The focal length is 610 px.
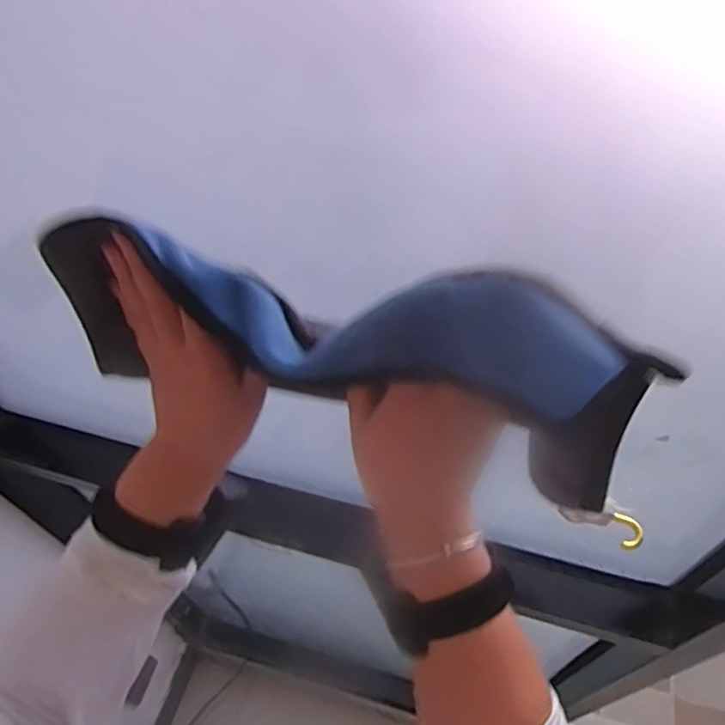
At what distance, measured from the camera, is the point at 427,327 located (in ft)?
0.95

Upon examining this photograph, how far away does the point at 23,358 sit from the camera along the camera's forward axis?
0.68 metres

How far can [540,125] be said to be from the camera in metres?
0.78

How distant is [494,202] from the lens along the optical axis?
2.784 ft

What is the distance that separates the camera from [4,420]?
67.3 cm

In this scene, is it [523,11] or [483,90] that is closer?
[523,11]

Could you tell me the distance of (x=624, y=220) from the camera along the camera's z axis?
2.631 feet

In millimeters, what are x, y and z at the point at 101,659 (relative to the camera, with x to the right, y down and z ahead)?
(-155, 176, 362)

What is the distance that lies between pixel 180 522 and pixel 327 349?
17.3cm

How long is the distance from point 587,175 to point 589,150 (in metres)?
0.03

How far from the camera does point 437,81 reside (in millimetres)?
738

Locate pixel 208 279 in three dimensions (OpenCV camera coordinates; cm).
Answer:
(-8.0, -4.3, 31.5)

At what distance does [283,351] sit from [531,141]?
0.61m

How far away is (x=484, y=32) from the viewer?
27.37 inches

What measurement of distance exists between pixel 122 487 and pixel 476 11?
62.0 cm

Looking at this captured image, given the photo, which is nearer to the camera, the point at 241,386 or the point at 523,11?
the point at 241,386

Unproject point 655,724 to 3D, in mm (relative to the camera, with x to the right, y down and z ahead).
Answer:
(628, 775, 1303)

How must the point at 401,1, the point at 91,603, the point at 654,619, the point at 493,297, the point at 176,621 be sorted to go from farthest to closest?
the point at 176,621 → the point at 401,1 → the point at 654,619 → the point at 91,603 → the point at 493,297

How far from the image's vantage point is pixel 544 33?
695mm

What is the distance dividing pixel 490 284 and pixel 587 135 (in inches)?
23.37

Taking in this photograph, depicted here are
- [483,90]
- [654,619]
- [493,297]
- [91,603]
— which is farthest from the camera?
[483,90]

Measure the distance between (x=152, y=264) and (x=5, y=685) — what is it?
0.863 ft

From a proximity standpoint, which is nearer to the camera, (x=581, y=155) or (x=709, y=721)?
(x=581, y=155)
